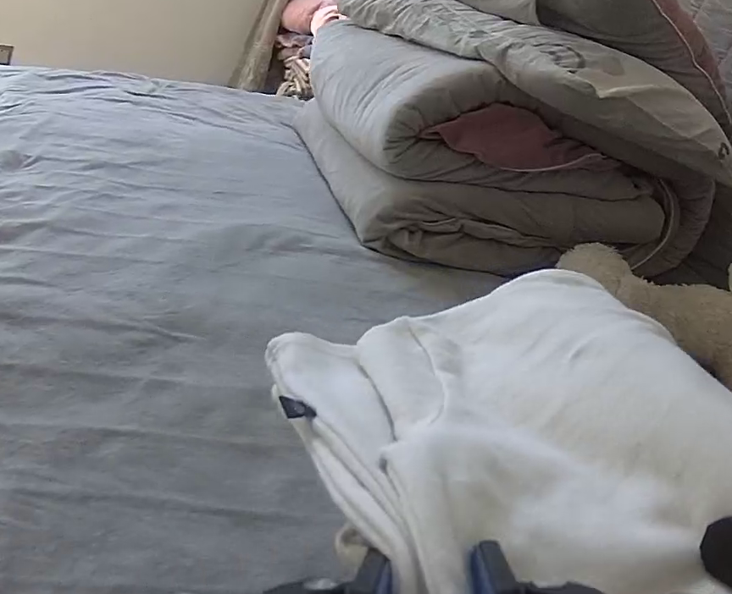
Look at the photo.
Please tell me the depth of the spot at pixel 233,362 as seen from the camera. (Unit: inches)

Approx. 18.4 inches.

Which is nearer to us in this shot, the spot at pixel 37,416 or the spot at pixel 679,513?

The spot at pixel 679,513.

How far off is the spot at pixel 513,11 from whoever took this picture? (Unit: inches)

Approx. 30.7 inches.

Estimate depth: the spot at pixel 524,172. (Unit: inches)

Approx. 28.5 inches.

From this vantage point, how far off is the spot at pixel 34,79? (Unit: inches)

Approx. 45.1 inches.

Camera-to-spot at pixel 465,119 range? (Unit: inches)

Approx. 28.1 inches.

